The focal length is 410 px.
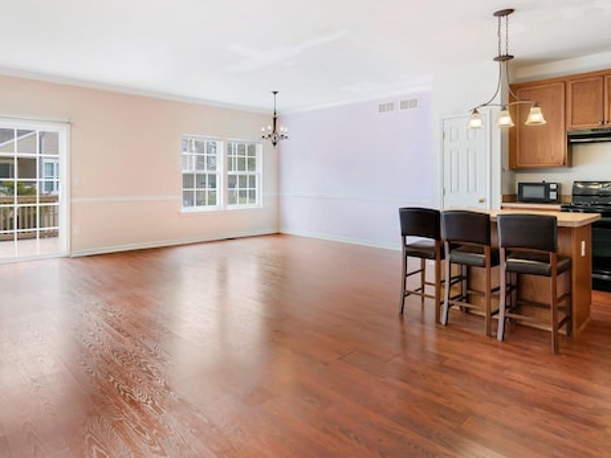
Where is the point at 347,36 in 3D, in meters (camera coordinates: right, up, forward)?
(0.47, 2.12, 4.40)

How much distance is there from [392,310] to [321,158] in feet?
16.7

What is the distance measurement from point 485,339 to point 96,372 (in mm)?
2757

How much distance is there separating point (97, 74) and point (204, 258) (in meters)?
3.20

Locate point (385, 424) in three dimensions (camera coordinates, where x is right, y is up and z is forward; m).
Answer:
(0.40, -0.98, 2.08)

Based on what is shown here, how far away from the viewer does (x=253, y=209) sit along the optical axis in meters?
9.16

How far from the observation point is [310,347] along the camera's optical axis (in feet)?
10.1

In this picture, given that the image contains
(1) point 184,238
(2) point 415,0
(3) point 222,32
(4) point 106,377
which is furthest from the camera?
(1) point 184,238

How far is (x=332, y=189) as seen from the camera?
828 centimetres

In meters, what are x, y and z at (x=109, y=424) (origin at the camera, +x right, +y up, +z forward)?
(-0.98, -0.98, 2.15)

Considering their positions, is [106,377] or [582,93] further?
[582,93]

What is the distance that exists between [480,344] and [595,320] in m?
1.32

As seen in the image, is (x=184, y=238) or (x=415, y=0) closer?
(x=415, y=0)

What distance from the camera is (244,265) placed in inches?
235

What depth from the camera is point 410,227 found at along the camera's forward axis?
3.69m

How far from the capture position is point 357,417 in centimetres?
215

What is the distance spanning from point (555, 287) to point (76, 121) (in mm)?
6911

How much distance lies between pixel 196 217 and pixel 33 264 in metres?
2.84

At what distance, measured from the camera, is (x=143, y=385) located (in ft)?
8.36

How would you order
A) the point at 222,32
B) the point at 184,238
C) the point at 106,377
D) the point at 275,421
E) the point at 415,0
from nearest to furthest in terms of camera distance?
the point at 275,421 → the point at 106,377 → the point at 415,0 → the point at 222,32 → the point at 184,238

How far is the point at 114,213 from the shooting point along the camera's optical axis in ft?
23.5

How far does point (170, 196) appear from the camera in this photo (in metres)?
7.85

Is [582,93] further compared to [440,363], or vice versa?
[582,93]
